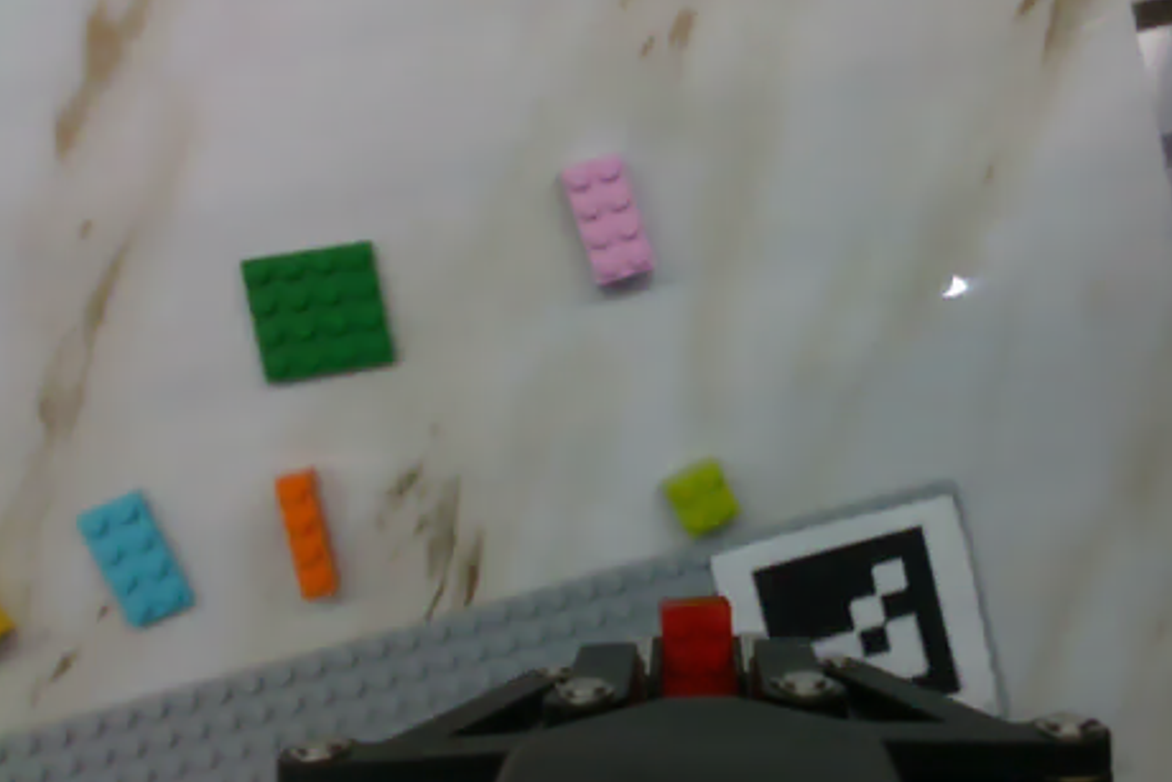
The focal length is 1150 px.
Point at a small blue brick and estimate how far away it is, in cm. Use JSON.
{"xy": [123, 533], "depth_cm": 29.0}
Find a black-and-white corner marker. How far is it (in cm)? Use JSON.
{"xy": [857, 582], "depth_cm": 31.9}
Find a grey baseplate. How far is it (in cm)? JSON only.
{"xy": [174, 750], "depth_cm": 29.6}
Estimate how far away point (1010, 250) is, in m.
0.33
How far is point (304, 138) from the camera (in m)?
0.29
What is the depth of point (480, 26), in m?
0.30
